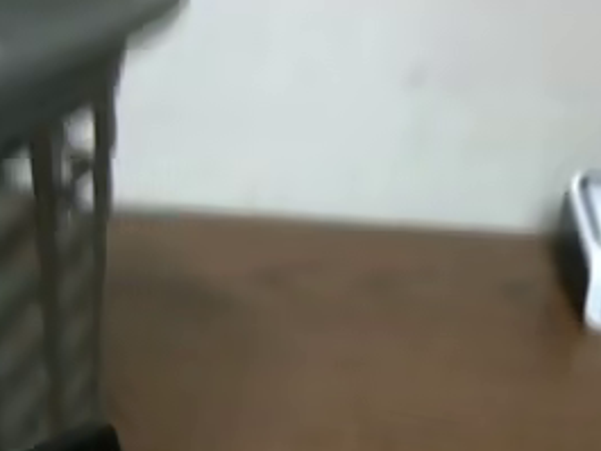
**I want to know how far point (164, 227) is from the camera. I need it in inches.**
Approx. 26.4 inches

**What's the distance to point (491, 449) from the camera position in inches?**
Approx. 17.5 inches

**How far back from the lens is point (404, 37) in inches?**
Approx. 23.9 inches

**What's the distance from my viewpoint to point (531, 436) in inches?**
Approx. 17.8 inches

**i need the depth for point (37, 162)
I need it in inches.**
Approx. 8.7 inches

